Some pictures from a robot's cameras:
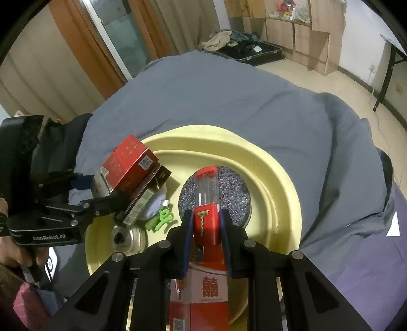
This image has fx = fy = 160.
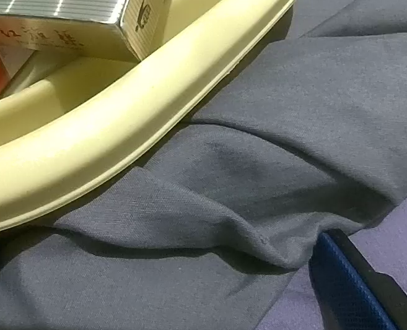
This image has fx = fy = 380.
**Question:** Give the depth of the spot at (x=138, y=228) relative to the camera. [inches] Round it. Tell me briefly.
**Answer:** About 4 in from the camera.

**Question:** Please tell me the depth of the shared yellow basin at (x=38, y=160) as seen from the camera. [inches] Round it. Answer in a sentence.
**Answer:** Its depth is about 3 in.

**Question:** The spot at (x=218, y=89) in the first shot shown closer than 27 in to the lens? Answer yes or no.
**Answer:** Yes

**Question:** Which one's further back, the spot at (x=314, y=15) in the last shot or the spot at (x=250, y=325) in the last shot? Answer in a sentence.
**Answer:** I think the spot at (x=314, y=15) in the last shot.

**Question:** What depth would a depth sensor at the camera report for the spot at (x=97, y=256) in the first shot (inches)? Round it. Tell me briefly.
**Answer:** About 7 in.

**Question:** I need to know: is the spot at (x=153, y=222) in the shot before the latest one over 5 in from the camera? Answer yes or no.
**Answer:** Yes

